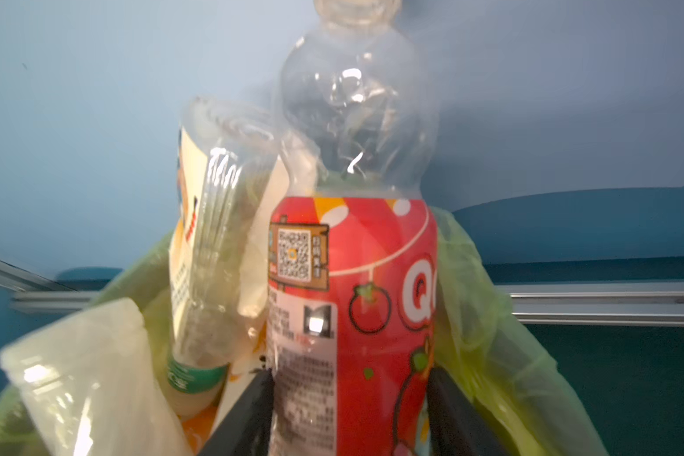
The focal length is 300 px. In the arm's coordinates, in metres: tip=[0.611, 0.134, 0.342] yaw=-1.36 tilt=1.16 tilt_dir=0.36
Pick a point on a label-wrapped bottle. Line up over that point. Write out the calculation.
Label-wrapped bottle: pixel (214, 247)
Spot straight below the gripper: (343, 384)
Error right in the image ≈ -0.055 m
Error up in the image ≈ 0.052 m
Image right, in the arm's axes = (cos(yaw), sin(yaw)) = (cos(-1.36), sin(-1.36)) = (0.209, -0.978)
Image up, in the arm's axes = (-sin(yaw), cos(yaw)) = (0.978, 0.209)
Move = error right · image right + error up · image up = -0.055 · (0.209, -0.978) + 0.052 · (0.978, 0.209) = (0.039, 0.065) m
Target = tip + move = (0.611, 0.134) + (0.039, 0.065) = (0.650, 0.199) m
Length of the move = √(0.039² + 0.065²) = 0.076 m
Lined up before the move (within 0.02 m)? 0.076 ≥ 0.02, so no
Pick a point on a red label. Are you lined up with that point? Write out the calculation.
Red label: pixel (360, 293)
Spot straight below the gripper: (343, 384)
Error right in the image ≈ 0.016 m
Error up in the image ≈ 0.013 m
Image right, in the arm's axes = (cos(yaw), sin(yaw)) = (cos(-1.36), sin(-1.36)) = (0.209, -0.978)
Image up, in the arm's axes = (-sin(yaw), cos(yaw)) = (0.978, 0.209)
Move = error right · image right + error up · image up = 0.016 · (0.209, -0.978) + 0.013 · (0.978, 0.209) = (0.016, -0.013) m
Target = tip + move = (0.611, 0.134) + (0.016, -0.013) = (0.627, 0.121) m
Length of the move = √(0.016² + (-0.013)²) = 0.021 m
Lined up (within 0.02 m)? 0.021 ≥ 0.02, so no
